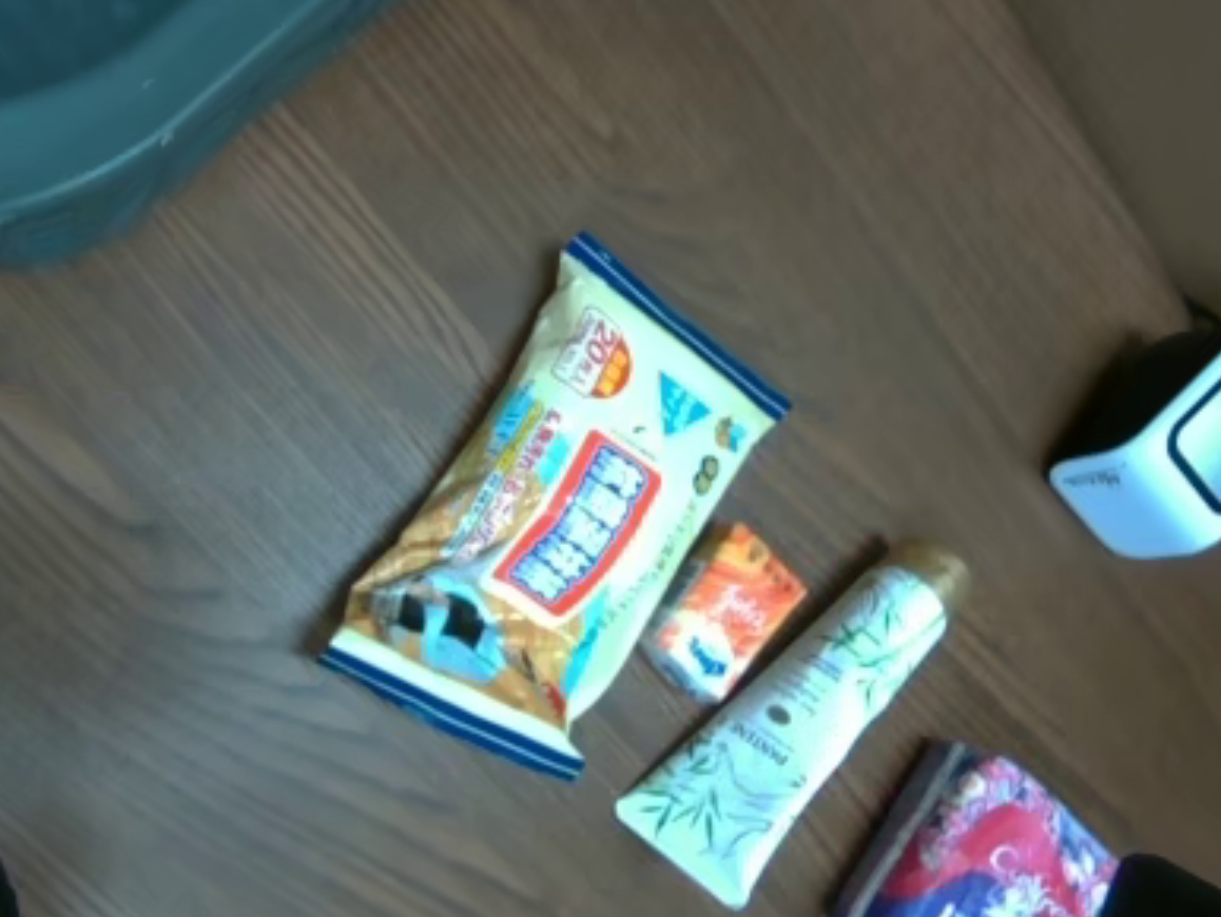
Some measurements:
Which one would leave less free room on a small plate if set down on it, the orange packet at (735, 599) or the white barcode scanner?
The white barcode scanner

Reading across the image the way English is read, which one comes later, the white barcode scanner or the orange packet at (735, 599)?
The white barcode scanner

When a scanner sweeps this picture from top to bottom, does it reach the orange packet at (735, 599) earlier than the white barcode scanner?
No

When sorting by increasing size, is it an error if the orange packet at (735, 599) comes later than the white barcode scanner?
Yes

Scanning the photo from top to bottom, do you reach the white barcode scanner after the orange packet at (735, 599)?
No

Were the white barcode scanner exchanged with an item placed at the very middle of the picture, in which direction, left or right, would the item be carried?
Right

